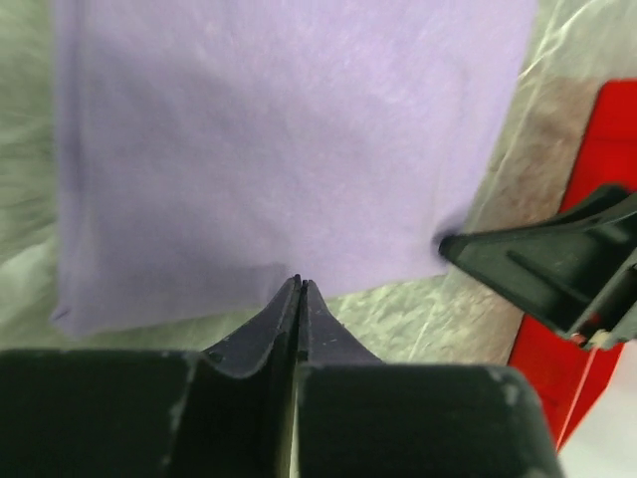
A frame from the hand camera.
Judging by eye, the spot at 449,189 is 23.2 centimeters from the camera.
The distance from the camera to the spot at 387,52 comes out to 16.4 centimeters.
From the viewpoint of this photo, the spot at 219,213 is 14.4 centimeters away.
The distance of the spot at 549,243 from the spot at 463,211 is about 5.4 centimeters.
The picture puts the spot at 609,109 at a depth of 38.8 centimeters.
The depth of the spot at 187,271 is 14.3 centimeters.
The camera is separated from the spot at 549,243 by 22.2 centimeters.
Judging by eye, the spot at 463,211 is 25.4 centimeters from the camera.
